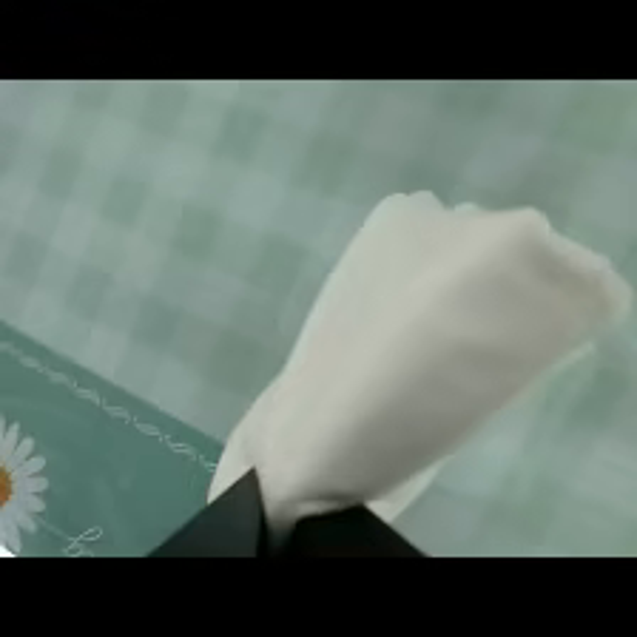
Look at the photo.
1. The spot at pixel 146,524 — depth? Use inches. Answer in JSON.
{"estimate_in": 20.8}
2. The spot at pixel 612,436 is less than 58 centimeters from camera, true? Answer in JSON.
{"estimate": true}
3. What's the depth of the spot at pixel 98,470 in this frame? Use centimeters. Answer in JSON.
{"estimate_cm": 55.1}
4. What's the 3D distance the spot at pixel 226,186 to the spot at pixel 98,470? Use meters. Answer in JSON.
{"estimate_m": 0.259}
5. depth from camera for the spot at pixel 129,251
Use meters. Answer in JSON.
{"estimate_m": 0.545}
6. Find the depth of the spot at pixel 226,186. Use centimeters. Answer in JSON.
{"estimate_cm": 50.8}
